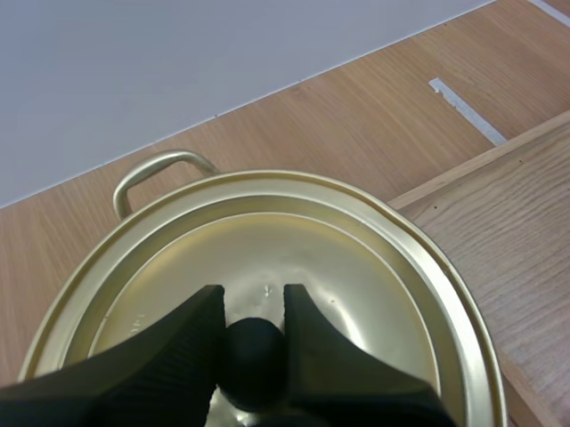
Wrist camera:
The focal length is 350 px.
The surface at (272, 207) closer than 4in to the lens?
no
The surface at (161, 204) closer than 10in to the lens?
yes
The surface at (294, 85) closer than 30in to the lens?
yes
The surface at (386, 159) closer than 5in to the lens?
no
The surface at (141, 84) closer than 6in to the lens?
no
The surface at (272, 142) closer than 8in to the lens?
no
